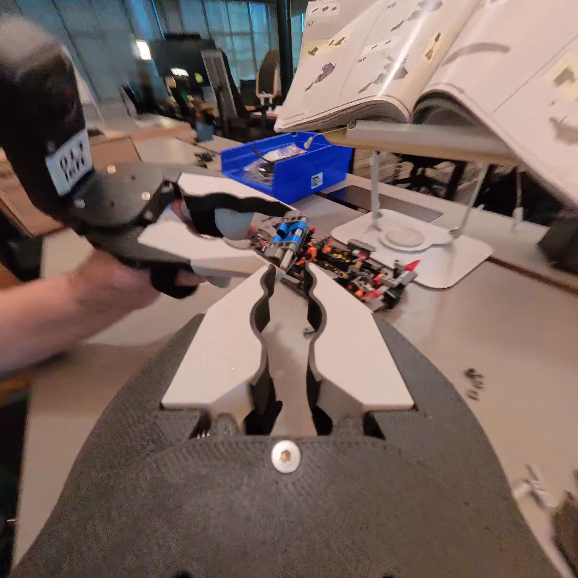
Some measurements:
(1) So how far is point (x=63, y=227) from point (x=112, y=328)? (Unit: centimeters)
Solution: Around 41.6 cm.
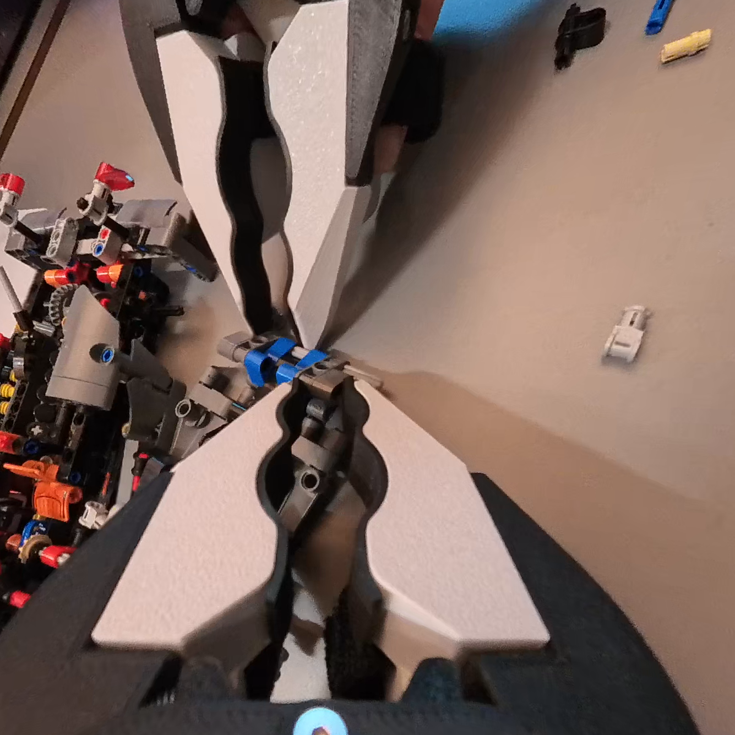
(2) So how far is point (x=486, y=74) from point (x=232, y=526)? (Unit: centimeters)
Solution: Around 20.6 cm.
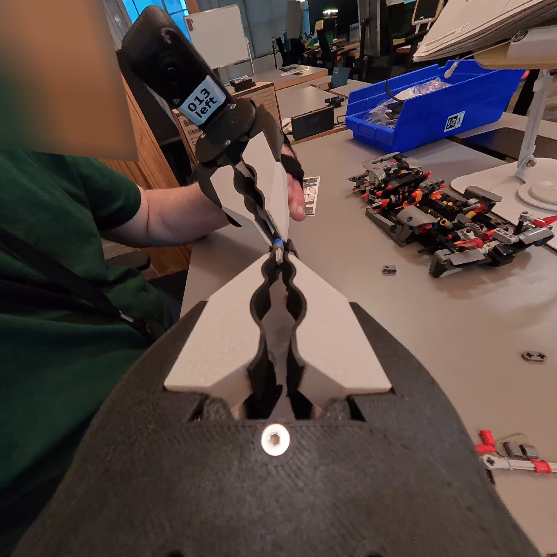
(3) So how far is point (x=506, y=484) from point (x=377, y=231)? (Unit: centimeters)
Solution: Around 28.9 cm.
